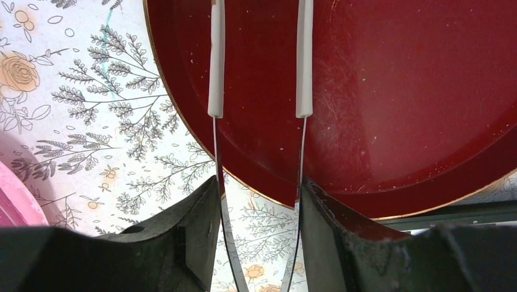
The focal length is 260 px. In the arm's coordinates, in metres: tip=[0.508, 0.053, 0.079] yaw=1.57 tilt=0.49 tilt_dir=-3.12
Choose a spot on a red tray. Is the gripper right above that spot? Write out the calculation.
Red tray: pixel (411, 131)
Where the gripper would land: (261, 140)
Offset right in the image ≈ 0.119 m
Offset up in the image ≈ 0.006 m
Image right, in the arm's axes = (cos(yaw), sin(yaw)) = (cos(1.57), sin(1.57)) = (0.001, 1.000)
Image up, in the arm's axes = (-sin(yaw), cos(yaw)) = (-1.000, 0.001)
Move = offset right × image right + offset up × image up = 0.119 × (0.001, 1.000) + 0.006 × (-1.000, 0.001) = (-0.006, 0.119) m
Goal = tip + move = (0.508, 0.053) + (-0.006, 0.119) = (0.502, 0.172) m
Distance to move = √((-0.006)² + 0.119²) = 0.119 m
Lined up (within 0.02 m)? 0.119 ≥ 0.02, so no
